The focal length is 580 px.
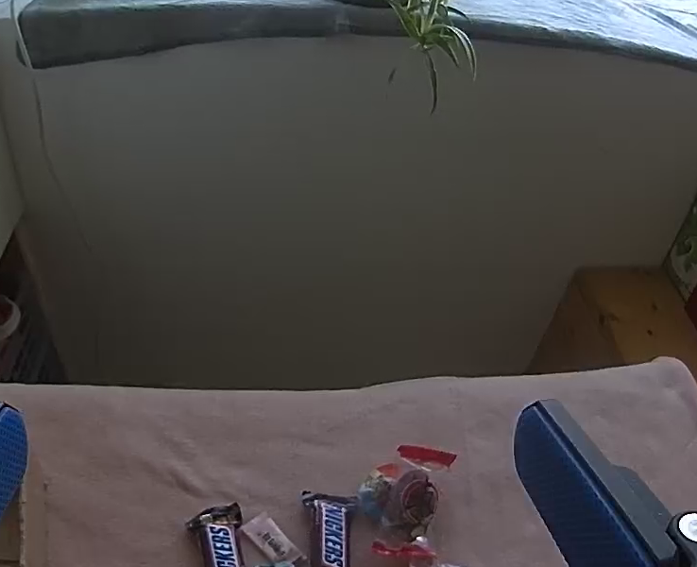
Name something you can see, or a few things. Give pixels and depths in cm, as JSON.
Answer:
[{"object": "snacks", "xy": [330, 541], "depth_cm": 37.4}]

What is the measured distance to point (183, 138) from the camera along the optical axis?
2.440 feet

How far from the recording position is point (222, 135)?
750mm

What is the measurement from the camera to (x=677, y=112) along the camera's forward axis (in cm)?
81.1

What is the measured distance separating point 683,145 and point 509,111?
35.8 centimetres

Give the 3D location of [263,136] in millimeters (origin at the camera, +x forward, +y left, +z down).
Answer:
(761, 113, -198)

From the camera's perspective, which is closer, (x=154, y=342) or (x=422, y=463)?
(x=422, y=463)

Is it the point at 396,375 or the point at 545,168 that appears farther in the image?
the point at 396,375

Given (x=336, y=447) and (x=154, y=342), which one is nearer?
(x=336, y=447)

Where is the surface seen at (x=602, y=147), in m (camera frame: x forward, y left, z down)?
(0.848, -0.410, -0.206)

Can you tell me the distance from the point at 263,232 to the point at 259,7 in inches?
13.68

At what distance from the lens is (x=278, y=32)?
0.663 metres

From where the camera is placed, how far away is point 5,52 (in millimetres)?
620

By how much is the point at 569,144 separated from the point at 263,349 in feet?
2.095

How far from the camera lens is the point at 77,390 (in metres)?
0.448

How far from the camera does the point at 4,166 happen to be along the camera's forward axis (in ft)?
2.346

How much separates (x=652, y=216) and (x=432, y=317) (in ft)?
1.502

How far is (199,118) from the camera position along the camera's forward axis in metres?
0.728
